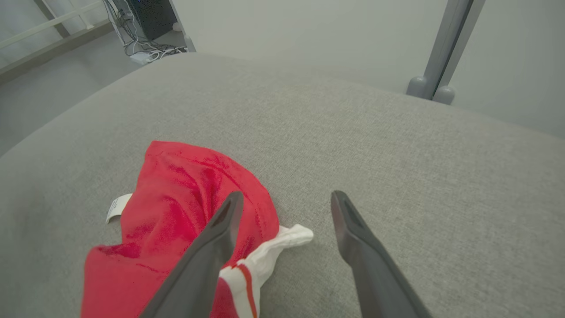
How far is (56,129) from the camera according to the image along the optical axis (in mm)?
349

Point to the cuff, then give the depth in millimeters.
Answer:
(282, 240), 140 millimeters

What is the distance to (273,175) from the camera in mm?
208

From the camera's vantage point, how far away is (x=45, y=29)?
6.164ft

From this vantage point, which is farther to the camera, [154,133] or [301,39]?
[301,39]

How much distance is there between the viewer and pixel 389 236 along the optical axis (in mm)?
157

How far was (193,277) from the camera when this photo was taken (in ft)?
0.207

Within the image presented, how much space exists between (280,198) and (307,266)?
6.1 centimetres

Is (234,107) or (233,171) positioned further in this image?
(234,107)

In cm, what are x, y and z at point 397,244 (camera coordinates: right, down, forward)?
(8.2, 4.8, 15.3)

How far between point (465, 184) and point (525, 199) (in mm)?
45

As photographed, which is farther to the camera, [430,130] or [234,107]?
[234,107]

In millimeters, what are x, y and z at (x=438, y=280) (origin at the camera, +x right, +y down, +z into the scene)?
(100, 66, 136)

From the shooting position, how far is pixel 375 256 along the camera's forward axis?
2.76 inches

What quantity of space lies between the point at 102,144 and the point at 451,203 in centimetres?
40.0

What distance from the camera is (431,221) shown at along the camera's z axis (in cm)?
16.1

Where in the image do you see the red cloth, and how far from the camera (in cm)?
(176, 207), 15.5 cm

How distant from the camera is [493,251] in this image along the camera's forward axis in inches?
5.60

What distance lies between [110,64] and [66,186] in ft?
8.995
